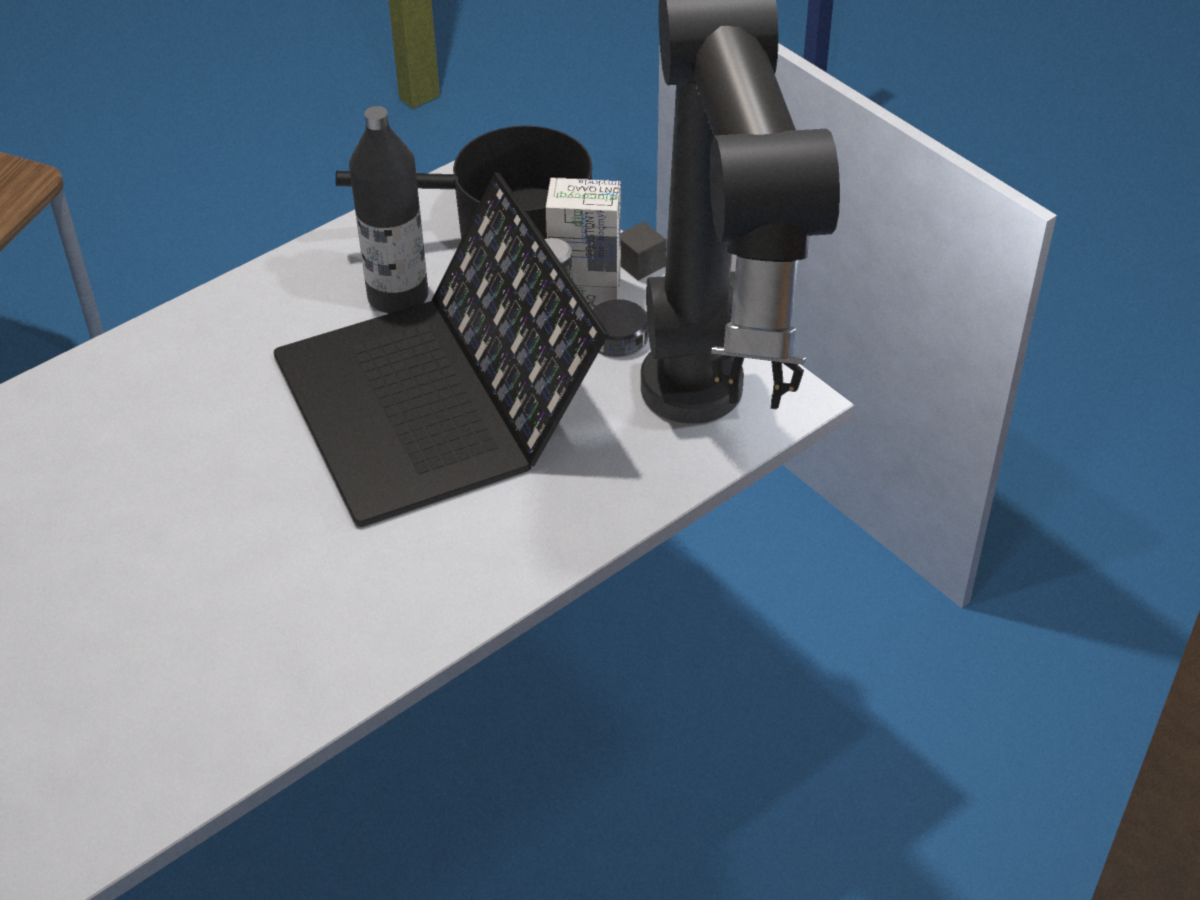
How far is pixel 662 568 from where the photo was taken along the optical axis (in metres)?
3.094

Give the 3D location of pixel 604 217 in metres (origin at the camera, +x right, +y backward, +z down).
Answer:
(0.006, -2.395, -0.313)

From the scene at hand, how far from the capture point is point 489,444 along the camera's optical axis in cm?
231.2

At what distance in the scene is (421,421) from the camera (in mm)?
2343

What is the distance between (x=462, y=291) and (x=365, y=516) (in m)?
0.386

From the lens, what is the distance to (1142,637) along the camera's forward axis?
9.778 ft

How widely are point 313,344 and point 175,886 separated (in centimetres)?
86.8

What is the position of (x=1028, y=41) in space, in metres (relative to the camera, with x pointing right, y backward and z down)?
(1.013, -4.202, -0.965)

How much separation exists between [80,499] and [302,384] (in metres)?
0.328

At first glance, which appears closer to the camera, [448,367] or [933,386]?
[448,367]

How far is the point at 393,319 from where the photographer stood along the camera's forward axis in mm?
2482

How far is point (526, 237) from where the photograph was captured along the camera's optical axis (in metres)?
2.331

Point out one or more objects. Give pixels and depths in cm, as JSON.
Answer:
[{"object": "can", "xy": [622, 326], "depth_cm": 243.4}, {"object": "laptop", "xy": [450, 372], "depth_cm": 240.6}]

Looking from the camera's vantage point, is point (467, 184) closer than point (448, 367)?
No

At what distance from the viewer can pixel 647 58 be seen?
4168 mm

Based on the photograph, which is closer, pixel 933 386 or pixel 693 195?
pixel 693 195

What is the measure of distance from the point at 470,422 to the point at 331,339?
258mm

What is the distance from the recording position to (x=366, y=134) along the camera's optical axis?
2.327 metres
